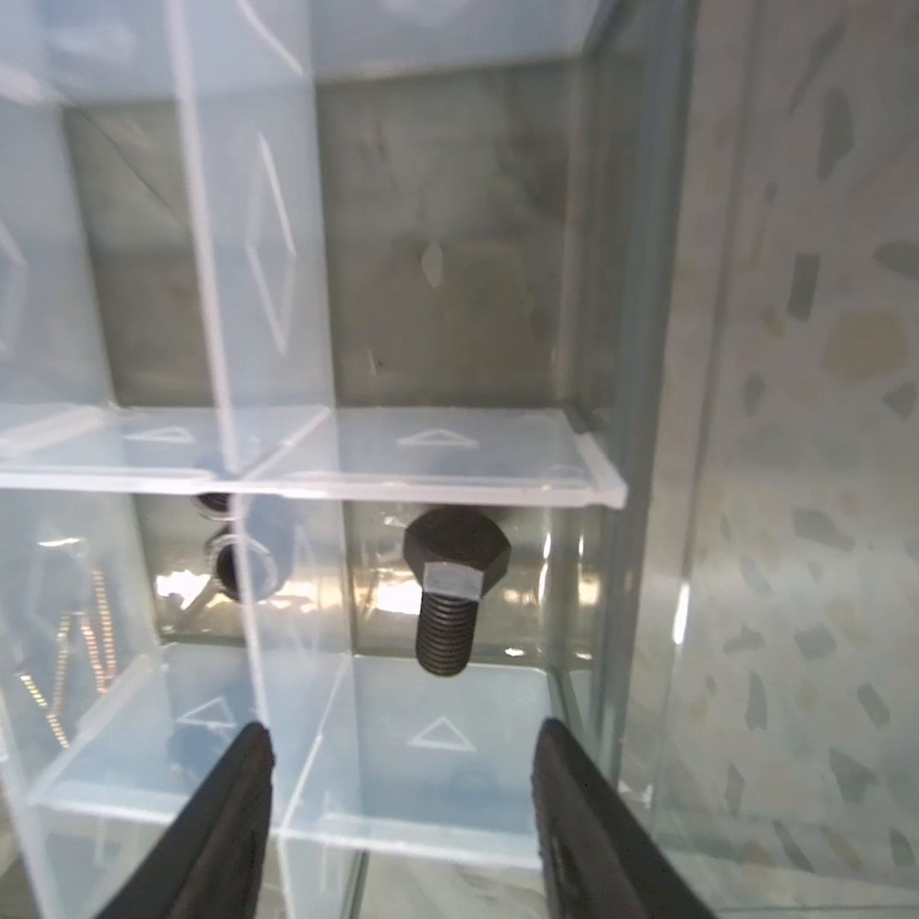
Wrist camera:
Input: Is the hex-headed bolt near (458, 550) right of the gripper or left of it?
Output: It's right for the hex-headed bolt near (458, 550).
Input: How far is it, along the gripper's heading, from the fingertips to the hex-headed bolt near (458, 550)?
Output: Around 0.05 m forward.
